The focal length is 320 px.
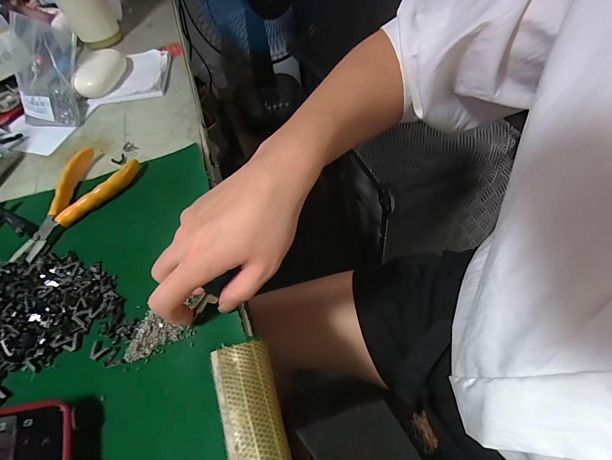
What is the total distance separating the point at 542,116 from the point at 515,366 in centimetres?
14.9

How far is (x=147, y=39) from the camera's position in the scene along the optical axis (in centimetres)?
54.9

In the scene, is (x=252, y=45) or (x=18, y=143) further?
(x=252, y=45)

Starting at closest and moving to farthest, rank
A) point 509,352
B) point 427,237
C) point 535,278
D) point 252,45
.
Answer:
point 535,278
point 509,352
point 252,45
point 427,237

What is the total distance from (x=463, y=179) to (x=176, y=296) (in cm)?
88.2

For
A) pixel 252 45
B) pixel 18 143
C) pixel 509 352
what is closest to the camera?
pixel 509 352

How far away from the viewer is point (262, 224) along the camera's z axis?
0.214 m

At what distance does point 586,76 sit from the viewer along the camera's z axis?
0.161 meters

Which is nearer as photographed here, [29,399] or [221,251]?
[221,251]

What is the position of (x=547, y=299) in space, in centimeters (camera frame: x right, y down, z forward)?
(13.3, 3.8, 17.7)

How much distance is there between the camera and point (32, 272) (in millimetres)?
290

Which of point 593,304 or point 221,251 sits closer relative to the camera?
point 593,304

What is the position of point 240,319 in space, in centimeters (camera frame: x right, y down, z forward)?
(-5.3, 7.2, 25.8)

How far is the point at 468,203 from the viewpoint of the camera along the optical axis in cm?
93.5

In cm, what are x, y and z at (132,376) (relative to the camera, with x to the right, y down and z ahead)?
(-13.0, 11.0, 24.2)

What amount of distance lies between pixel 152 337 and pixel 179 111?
31.0cm

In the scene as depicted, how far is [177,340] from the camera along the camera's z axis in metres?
0.256

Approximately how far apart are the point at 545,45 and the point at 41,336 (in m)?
0.414

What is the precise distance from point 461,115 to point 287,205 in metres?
0.217

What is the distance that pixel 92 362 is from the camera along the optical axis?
249mm

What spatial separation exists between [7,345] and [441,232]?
3.150 ft

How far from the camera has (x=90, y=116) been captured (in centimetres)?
44.2

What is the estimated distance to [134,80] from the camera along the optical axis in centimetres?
46.3
